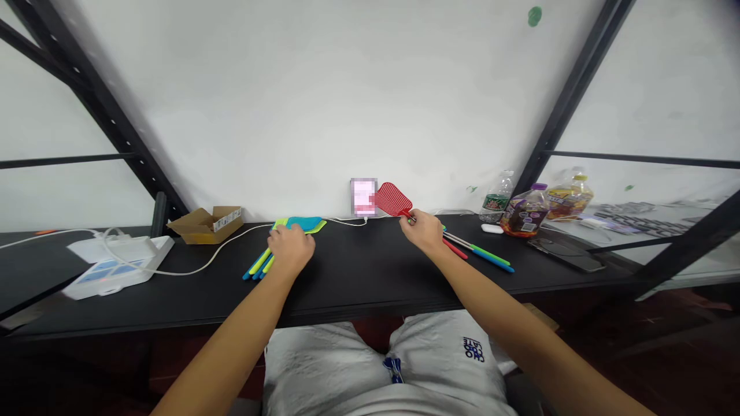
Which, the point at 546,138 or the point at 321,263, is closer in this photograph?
the point at 321,263

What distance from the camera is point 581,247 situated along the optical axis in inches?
20.27

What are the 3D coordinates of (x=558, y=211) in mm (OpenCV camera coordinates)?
(643, 12, 642)

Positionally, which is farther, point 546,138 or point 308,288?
point 546,138

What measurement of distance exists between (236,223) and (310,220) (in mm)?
231

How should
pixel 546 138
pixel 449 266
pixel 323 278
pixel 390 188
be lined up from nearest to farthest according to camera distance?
1. pixel 449 266
2. pixel 390 188
3. pixel 323 278
4. pixel 546 138

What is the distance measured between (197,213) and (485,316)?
0.787 meters

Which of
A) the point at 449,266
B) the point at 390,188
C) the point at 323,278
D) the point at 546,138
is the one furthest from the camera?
the point at 546,138

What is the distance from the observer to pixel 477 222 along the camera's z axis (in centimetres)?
66.0

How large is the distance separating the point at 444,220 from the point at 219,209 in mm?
791

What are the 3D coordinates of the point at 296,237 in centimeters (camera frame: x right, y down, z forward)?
(-16.0, 8.0, 38.1)

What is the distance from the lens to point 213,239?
0.510 meters

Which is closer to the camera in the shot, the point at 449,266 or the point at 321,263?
the point at 449,266

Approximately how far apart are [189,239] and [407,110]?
0.768 metres

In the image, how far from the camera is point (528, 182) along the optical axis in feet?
2.157

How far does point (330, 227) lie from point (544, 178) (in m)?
0.810

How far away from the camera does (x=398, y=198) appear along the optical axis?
420mm

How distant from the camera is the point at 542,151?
59.0cm

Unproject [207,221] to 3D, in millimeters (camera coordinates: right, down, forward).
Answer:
(-514, 54, 570)

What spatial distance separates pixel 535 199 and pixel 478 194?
166 mm

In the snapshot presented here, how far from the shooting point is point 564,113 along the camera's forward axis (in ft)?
1.689

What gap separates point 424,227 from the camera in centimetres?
38.6

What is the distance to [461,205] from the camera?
713 millimetres
